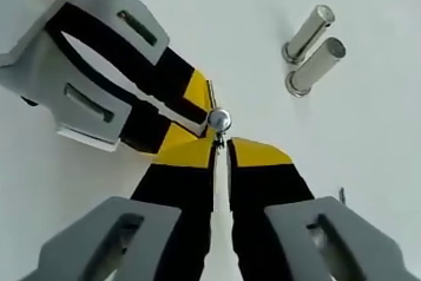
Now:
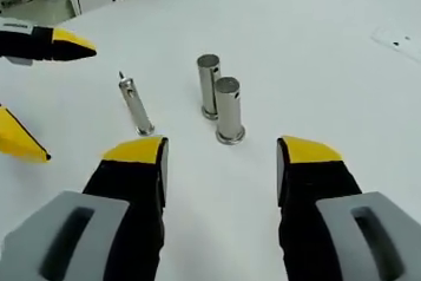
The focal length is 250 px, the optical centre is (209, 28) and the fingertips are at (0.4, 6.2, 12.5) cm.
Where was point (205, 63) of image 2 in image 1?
[323, 14]
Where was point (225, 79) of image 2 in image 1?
[337, 42]
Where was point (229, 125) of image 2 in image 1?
[305, 79]
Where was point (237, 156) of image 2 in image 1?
[294, 110]
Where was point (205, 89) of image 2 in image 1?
[302, 33]
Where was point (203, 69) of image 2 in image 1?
[316, 17]
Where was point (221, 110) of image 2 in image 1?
[309, 62]
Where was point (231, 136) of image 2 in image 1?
[298, 88]
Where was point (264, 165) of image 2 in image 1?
[309, 131]
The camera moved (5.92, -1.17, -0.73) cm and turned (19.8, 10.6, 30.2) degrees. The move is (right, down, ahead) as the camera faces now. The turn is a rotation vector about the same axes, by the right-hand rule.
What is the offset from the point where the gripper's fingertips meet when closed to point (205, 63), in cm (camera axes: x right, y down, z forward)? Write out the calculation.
In image 1: (323, 14)
Lens distortion: too large to triangulate
Depth by eye ~ 21.0 cm
Right of the camera = (x - centre x) * depth / focal length = (205 - 209) * 21.0 / 250 = -0.3 cm
Down from the camera = (y - centre y) * depth / focal length = (63 - 28) * 21.0 / 250 = 2.9 cm
Offset = (right, down, depth) - fingertips = (-0.3, 2.9, 21.0) - (0.4, 6.2, 12.5) = (-0.7, -3.3, 8.5) cm
Between the fingers? no
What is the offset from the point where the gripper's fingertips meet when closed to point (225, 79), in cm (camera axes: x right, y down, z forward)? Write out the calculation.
In image 1: (337, 42)
Lens distortion: too large to triangulate
Depth by eye ~ 18.9 cm
Right of the camera = (x - centre x) * depth / focal length = (225 - 209) * 18.9 / 250 = 1.2 cm
Down from the camera = (y - centre y) * depth / focal length = (79 - 28) * 18.9 / 250 = 3.9 cm
Offset = (right, down, depth) - fingertips = (1.2, 3.9, 18.9) - (0.4, 6.2, 12.5) = (0.8, -2.3, 6.4) cm
Between the fingers? no
